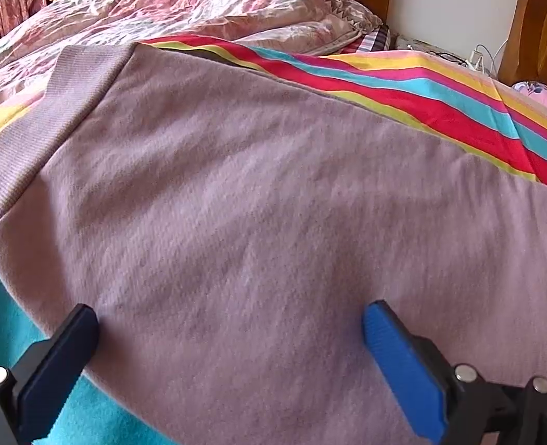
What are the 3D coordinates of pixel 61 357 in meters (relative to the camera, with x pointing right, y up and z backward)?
(-0.061, -0.040, -0.073)

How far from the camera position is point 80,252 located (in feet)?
0.37

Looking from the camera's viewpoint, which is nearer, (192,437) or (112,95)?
(192,437)

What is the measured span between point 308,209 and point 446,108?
243mm

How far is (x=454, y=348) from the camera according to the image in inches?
4.34

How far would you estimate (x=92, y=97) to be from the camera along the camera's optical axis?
0.484 ft

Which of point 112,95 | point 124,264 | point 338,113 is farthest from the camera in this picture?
point 338,113

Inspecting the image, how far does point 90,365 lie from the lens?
0.09 metres

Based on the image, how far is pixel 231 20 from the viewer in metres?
0.72

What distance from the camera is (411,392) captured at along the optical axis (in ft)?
0.26

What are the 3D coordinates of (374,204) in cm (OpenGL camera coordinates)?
(4.7, 0.8, -14.4)

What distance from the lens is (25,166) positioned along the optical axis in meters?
0.12

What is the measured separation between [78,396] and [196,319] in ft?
0.19

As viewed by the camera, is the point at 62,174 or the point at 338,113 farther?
the point at 338,113

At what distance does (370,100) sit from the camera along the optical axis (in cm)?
24.9

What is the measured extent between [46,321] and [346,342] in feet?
0.37

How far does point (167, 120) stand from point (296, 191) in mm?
76
